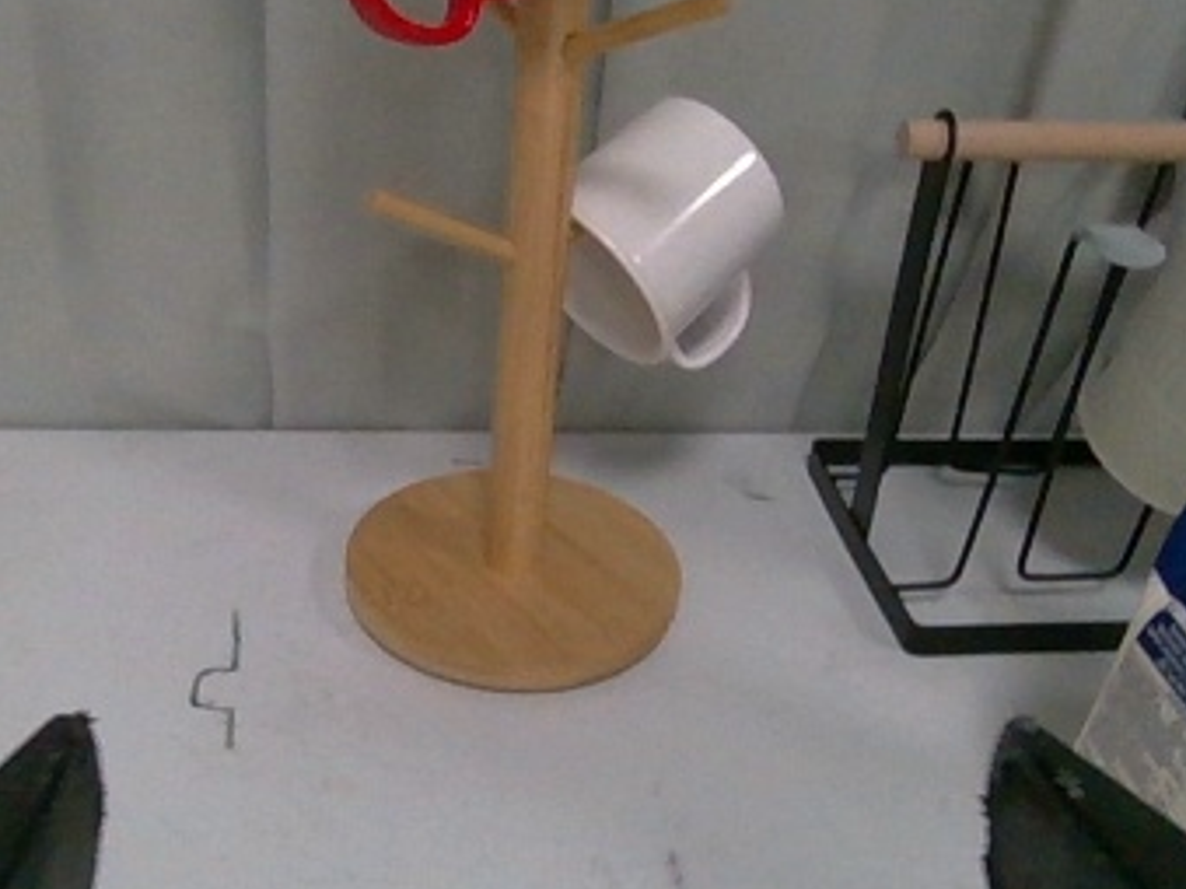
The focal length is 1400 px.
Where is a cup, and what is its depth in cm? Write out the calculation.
Pixel: (680, 204)
Edge pixels: (625, 355), (709, 110)
Size in the image = √((709 - 625)² + (355 - 110)²) = 259 px
Actual size ≈ 8.8 cm
Distance = focal length · actual size / size in the image = 1400 · 8.8 / 259 = 47.6 cm
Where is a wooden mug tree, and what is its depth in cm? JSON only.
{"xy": [509, 579], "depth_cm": 52.2}
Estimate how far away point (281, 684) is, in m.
0.493
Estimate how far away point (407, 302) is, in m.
0.581
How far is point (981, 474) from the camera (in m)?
0.608
